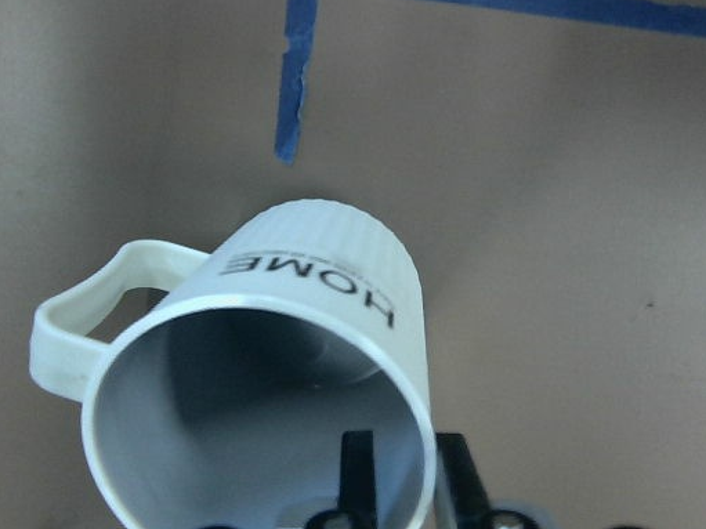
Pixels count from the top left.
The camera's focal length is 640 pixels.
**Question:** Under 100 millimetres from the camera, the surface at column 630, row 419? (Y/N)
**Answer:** N

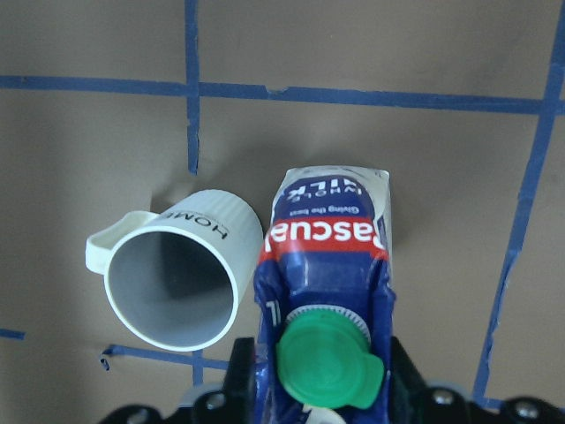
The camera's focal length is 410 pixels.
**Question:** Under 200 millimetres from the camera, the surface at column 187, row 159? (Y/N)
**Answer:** N

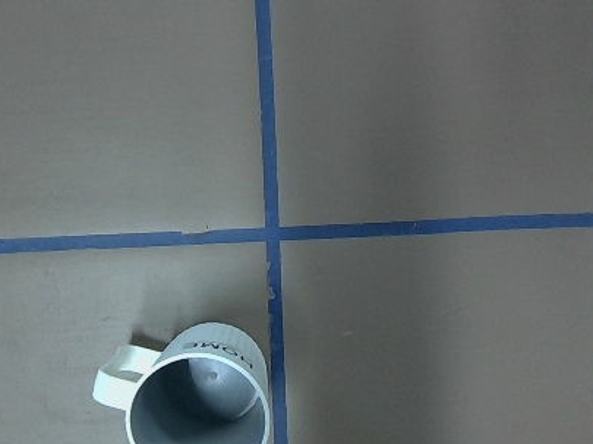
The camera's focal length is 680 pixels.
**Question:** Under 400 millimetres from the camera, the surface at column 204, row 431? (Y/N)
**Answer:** N

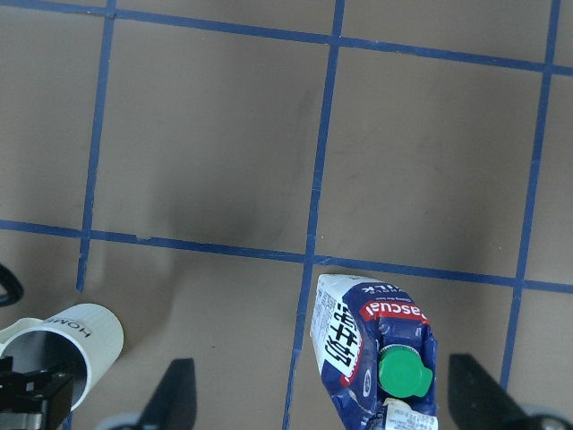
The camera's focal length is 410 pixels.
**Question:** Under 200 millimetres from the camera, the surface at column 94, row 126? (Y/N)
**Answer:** N

